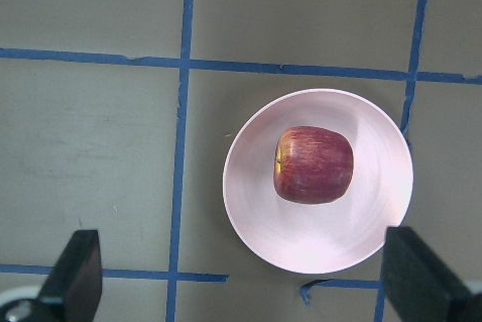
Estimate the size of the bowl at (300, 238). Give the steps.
Physical size ≈ 19.5 cm
Edge pixels: (223, 181), (412, 181)
Size in pixels = 412 − 223 = 189 px
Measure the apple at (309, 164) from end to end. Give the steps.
Physical size ≈ 6.9 cm
Edge pixels: (275, 162), (352, 168)
Size in pixels = √((352 − 275)² + (168 − 162)²) = 77 px
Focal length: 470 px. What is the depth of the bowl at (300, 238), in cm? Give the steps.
Depth = focal length × physical size ÷ size in pixels = 470 × 19.5 ÷ 189 = 48.5 cm
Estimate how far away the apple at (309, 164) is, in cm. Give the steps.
Depth = focal length × physical size ÷ size in pixels = 470 × 6.9 ÷ 77 = 42.1 cm
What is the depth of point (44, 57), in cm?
48.2
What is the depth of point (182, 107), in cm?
49.4
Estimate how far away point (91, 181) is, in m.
0.505
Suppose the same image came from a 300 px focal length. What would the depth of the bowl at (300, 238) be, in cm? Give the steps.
Depth = focal length × physical size ÷ size in pixels = 300 × 19.5 ÷ 189 = 31.0 cm
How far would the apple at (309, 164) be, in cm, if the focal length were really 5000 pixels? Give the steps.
Depth = focal length × physical size ÷ size in pixels = 5000 × 6.9 ÷ 77 = 448.1 cm
